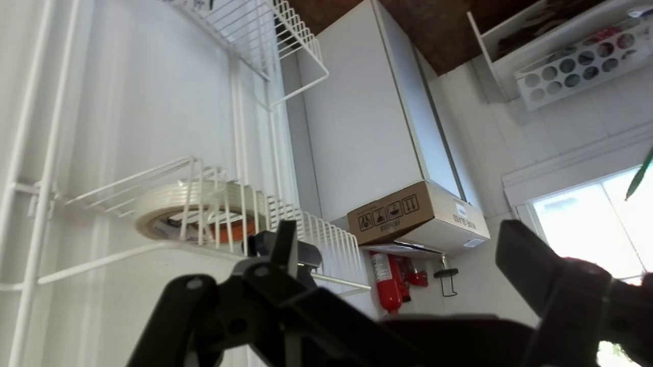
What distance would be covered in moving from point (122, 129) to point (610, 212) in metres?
1.487

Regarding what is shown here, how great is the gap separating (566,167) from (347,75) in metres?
0.851

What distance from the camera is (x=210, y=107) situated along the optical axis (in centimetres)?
45.0

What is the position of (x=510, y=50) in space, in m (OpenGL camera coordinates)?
(0.634, 0.478, -1.312)

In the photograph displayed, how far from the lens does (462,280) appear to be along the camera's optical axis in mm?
1415

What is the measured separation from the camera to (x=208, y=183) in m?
0.245

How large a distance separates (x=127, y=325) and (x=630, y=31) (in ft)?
4.911

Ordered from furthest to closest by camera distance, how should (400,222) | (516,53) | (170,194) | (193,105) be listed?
(516,53) → (400,222) → (193,105) → (170,194)

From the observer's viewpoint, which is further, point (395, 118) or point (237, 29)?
point (395, 118)

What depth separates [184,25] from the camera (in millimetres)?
460

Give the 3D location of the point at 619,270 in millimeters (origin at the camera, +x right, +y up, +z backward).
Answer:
(947, -275, -1227)

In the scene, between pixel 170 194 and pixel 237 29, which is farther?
pixel 237 29

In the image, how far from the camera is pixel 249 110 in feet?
1.711

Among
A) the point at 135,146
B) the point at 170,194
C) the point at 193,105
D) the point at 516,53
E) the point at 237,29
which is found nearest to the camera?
the point at 170,194

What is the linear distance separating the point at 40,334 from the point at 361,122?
1.016 metres

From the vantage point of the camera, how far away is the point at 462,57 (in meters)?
1.610

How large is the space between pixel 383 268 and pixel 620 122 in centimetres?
96.2

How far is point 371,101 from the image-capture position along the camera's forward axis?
1.162 meters

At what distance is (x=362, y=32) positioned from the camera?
1271 mm

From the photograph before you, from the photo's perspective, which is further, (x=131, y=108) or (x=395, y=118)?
(x=395, y=118)

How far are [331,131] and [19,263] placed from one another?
1045mm

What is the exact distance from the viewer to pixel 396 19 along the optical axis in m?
1.375

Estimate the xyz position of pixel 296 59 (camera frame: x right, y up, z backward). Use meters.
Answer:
(-0.127, 0.480, -1.416)
